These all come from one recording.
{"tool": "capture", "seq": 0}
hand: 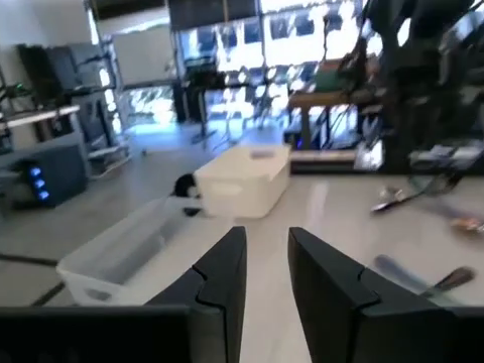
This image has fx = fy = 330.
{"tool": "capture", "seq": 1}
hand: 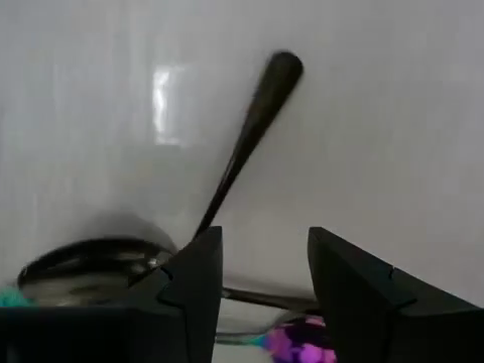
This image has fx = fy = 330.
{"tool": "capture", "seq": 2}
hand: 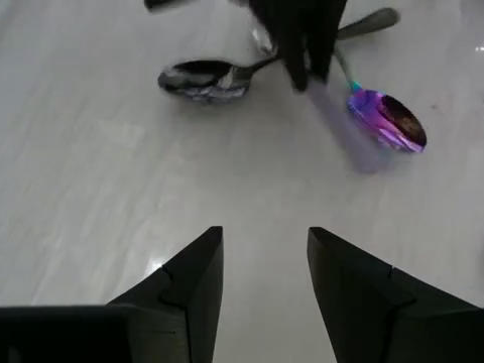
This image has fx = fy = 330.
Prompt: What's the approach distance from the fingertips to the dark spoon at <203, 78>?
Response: 14.1 centimetres or so.

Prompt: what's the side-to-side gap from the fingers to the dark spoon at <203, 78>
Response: Something like 3.3 centimetres to the left.

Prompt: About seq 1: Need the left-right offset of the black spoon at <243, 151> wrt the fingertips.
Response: I'd say 0.7 centimetres to the left.

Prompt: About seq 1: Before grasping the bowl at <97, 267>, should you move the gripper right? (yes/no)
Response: no

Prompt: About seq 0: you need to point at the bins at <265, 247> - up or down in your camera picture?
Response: In the picture, down.

